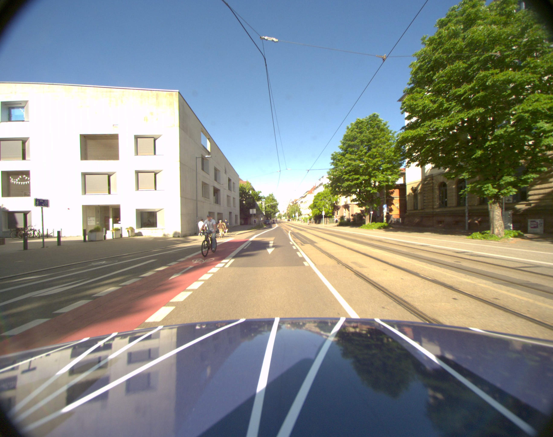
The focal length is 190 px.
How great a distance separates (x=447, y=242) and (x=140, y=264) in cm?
1633

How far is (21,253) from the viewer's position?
9797 millimetres

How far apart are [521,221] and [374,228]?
1227 centimetres

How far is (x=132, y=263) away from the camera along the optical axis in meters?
8.06

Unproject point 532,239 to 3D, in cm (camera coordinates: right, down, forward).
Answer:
(1606, 116, 1223)

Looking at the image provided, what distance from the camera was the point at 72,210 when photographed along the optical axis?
1805 centimetres

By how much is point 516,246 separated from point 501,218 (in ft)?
20.0

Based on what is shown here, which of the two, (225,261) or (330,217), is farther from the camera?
(330,217)

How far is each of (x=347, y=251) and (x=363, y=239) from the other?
5.08 m

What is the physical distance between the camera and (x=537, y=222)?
536 inches

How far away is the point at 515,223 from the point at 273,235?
20.1 meters

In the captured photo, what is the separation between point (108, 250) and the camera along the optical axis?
1143 cm

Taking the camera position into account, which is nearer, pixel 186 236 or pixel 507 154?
pixel 507 154

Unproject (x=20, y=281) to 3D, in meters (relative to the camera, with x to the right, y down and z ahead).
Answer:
(-7.87, 1.87, 5.94)

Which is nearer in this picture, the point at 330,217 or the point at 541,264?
the point at 541,264

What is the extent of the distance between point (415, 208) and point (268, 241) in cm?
2478

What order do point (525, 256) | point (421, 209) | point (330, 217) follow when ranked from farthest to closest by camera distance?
point (330, 217), point (421, 209), point (525, 256)

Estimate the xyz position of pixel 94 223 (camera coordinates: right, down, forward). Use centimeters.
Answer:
(-1806, 32, 1913)

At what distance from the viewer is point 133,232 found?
17.4 metres

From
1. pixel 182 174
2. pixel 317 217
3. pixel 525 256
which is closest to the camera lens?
pixel 525 256

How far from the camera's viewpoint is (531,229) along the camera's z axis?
13989 millimetres

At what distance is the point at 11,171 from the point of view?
17979mm

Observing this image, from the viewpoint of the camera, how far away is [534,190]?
14.3 m
